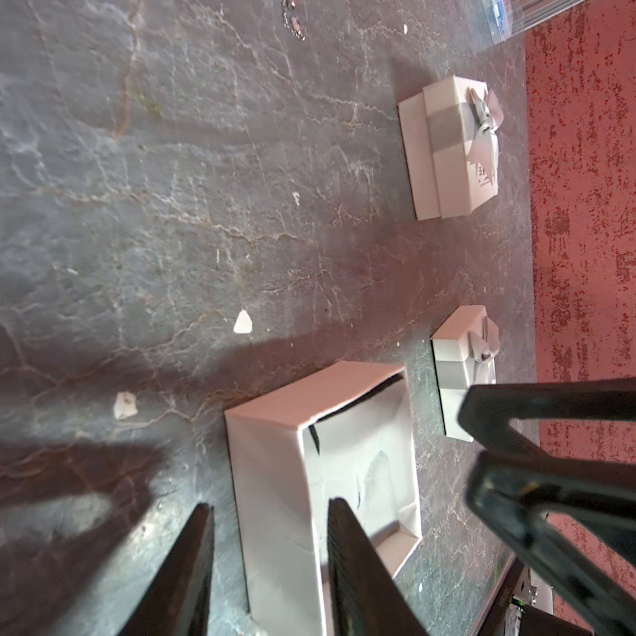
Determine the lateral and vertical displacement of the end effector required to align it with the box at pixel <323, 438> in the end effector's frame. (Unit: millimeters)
17 millimetres to the right, 1 millimetre up
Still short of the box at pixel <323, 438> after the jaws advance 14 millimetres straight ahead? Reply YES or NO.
YES
